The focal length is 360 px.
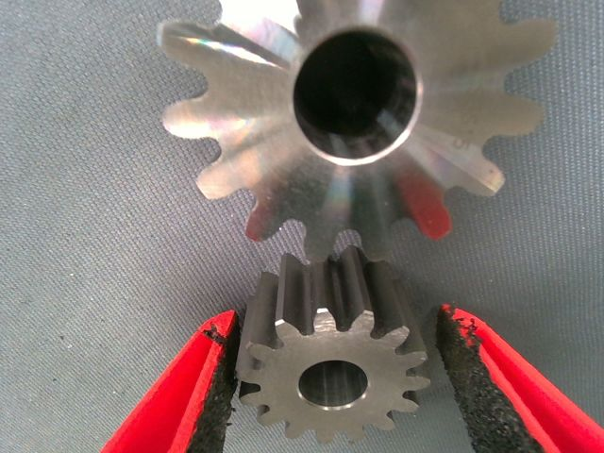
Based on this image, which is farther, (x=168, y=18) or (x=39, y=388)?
(x=39, y=388)

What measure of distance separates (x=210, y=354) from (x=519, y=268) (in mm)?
81

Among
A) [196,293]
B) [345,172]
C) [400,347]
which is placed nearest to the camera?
[345,172]

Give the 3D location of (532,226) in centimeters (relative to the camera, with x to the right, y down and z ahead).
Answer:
(5.6, 0.1, 9.0)

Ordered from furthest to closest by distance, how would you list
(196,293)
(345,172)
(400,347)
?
(196,293) → (400,347) → (345,172)

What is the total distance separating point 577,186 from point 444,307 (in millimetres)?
43

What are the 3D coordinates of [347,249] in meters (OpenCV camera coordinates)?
(0.010, 0.007, 0.090)

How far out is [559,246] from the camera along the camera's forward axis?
9.2cm

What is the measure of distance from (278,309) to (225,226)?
0.027 metres

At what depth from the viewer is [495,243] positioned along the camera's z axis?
92 mm

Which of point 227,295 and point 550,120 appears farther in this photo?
point 227,295

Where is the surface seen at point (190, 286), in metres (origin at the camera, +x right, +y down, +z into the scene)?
(-0.031, 0.017, 0.096)

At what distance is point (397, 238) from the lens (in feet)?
0.298

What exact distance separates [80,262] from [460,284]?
100mm

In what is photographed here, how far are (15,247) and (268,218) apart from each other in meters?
0.075

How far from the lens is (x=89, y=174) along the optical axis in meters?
0.081

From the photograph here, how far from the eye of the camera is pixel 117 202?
3.32 inches

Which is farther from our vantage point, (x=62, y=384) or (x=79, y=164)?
(x=62, y=384)

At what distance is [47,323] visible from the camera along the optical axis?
10.1 centimetres

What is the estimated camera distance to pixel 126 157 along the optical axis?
79mm

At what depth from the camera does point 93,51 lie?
6.8 cm

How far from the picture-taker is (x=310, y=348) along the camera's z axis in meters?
0.073

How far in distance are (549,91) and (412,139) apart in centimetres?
4.5
